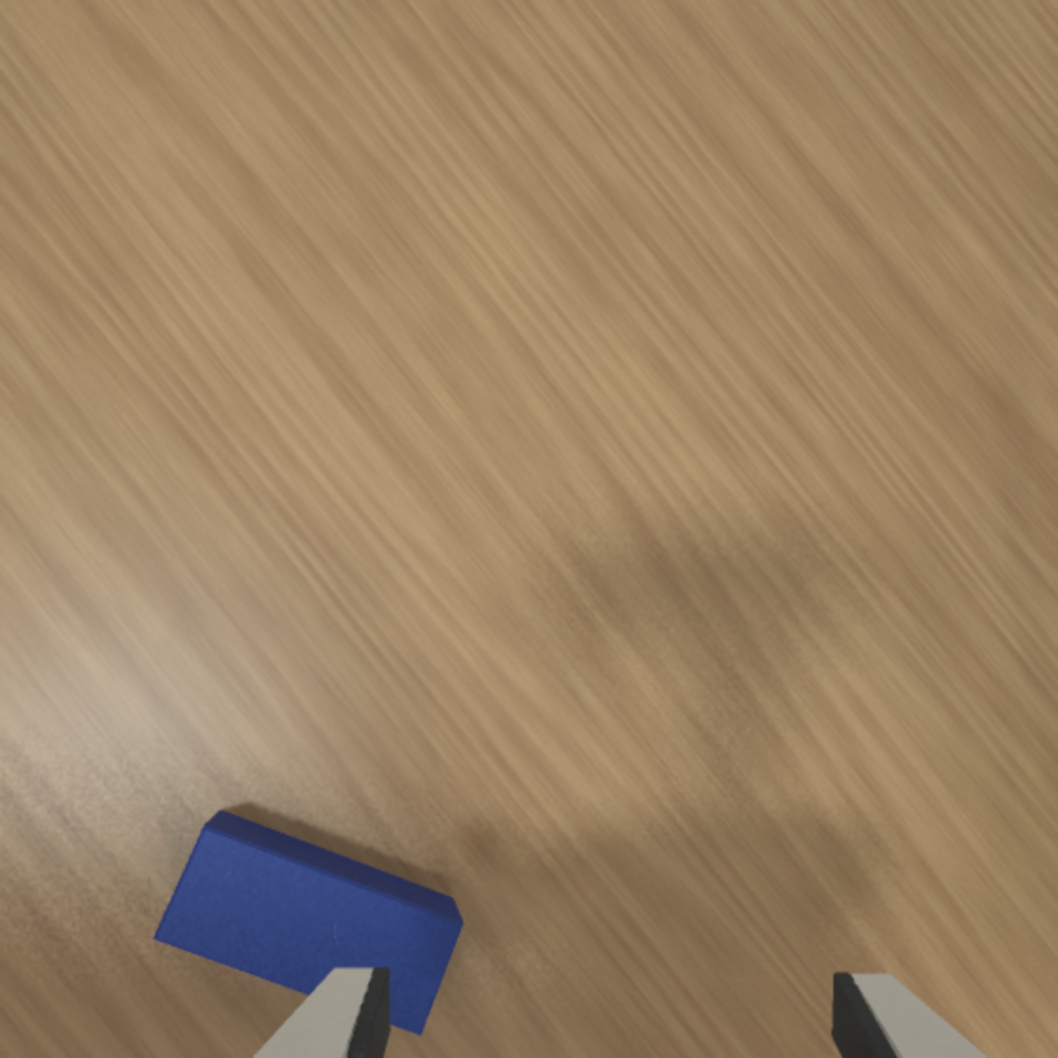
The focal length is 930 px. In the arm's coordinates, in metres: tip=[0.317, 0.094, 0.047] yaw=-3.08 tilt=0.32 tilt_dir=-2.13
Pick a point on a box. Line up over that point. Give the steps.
Box: at (308, 915)
Going straight down, the gripper lands at: (502, 862)
Gap right in the image ≈ -0.047 m
Gap up in the image ≈ -0.005 m
Image right, in the arm's axes = (cos(yaw), sin(yaw)) = (cos(-3.08), sin(-3.08)) = (-0.998, -0.062)
Image up, in the arm's axes = (-sin(yaw), cos(yaw)) = (0.062, -0.998)
Move = gap right × image right + gap up × image up = -0.047 × (-0.998, -0.062) + (-0.005) × (0.062, -0.998) = (0.047, 0.008) m
Goal = tip + move = (0.317, 0.094) + (0.047, 0.008) = (0.364, 0.102) m
Distance to move = √(0.047² + 0.008²) = 0.048 m
Already lined up (within 0.02 m)? 0.048 ≥ 0.02, so no
